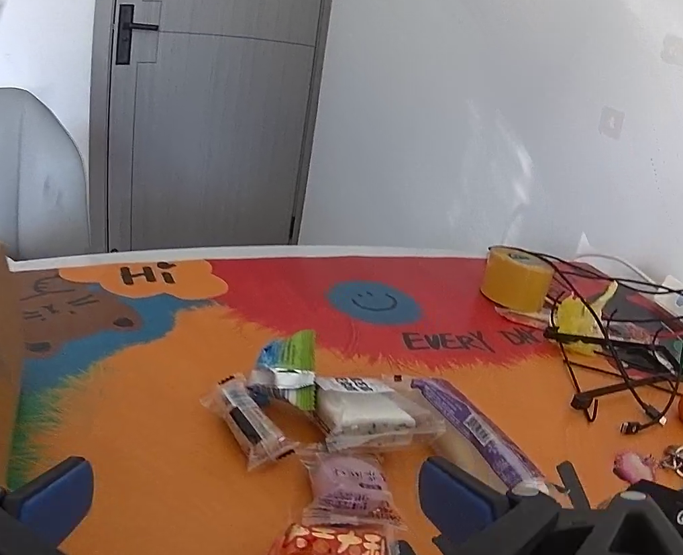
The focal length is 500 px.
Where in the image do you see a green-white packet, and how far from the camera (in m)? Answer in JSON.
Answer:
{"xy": [288, 364], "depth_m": 0.297}

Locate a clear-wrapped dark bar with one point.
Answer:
[255, 431]

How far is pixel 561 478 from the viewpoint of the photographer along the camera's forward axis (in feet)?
1.001

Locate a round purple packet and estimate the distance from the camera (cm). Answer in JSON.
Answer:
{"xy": [349, 481], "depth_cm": 23.6}

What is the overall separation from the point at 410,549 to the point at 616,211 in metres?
0.804

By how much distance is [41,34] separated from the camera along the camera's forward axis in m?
1.379

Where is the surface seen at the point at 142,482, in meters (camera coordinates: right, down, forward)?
(-0.105, 0.109, 0.236)

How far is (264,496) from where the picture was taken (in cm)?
24.7

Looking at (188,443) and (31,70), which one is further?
(31,70)

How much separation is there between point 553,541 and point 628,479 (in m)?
0.306

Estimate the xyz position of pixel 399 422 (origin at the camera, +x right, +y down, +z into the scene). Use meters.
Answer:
(0.034, 0.080, 0.273)

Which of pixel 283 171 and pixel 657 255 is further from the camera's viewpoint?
pixel 283 171

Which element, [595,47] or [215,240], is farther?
[215,240]

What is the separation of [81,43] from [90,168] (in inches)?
19.17

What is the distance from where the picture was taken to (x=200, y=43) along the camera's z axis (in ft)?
5.465

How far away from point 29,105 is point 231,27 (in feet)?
3.685

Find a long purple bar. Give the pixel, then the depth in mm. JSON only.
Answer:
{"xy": [473, 431], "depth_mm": 285}

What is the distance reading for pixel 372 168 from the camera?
160.8 centimetres

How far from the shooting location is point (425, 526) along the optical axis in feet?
0.817

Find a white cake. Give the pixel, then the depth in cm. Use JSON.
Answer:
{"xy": [365, 414], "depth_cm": 27.1}

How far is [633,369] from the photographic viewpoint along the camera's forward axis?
478mm

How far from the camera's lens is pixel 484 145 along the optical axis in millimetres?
1138
